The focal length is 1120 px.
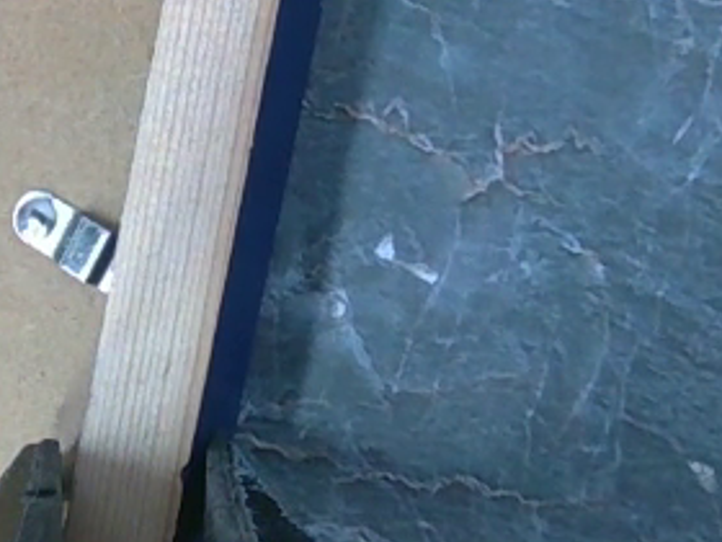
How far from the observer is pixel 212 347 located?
0.458 ft

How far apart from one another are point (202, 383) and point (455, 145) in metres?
0.045

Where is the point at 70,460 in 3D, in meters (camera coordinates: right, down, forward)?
(-0.039, 0.026, 0.146)

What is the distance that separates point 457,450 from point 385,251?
0.028 metres

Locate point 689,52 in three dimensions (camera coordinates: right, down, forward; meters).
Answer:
(0.038, -0.026, 0.145)

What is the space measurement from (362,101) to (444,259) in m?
0.024

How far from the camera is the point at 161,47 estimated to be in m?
0.141

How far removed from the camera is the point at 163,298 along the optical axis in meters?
0.140

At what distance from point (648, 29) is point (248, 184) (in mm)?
52

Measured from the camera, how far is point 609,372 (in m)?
0.146

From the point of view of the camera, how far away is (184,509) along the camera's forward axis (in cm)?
11.2

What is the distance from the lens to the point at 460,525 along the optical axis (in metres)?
0.149

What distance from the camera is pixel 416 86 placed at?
151 mm

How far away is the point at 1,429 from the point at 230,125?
0.179 ft

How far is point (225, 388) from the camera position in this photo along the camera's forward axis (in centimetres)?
14.6

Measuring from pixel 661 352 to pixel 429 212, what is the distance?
0.033 m

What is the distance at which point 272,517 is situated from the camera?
117 mm

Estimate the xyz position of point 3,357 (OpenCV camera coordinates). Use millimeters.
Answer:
(-50, 12, 151)
